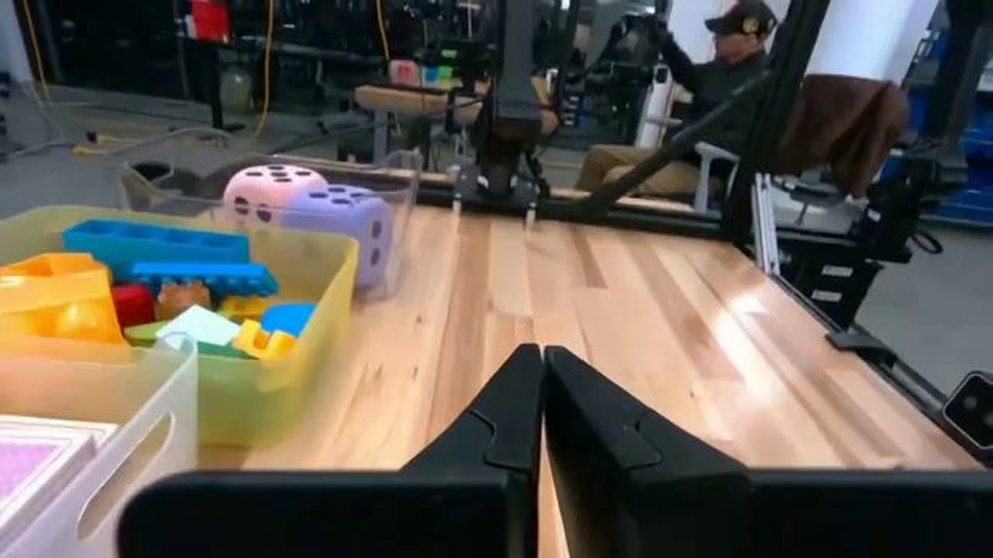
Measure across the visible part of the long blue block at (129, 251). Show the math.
True size ≈ 12.3 cm
Edges: (64, 244), (228, 263)
Apparent size = √((228 − 64)² + (263 − 244)²) = 165 px
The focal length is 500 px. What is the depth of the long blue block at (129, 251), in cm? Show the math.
Distance from the camera = focal length × true size ÷ apparent size = 500 × 12.3 ÷ 165 = 37.3 cm
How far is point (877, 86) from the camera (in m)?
2.598
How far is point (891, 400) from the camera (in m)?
0.423
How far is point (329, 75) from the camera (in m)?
4.064
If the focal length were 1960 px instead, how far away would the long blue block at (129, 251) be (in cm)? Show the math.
Distance from the camera = focal length × true size ÷ apparent size = 1960 × 12.3 ÷ 165 = 146.1 cm
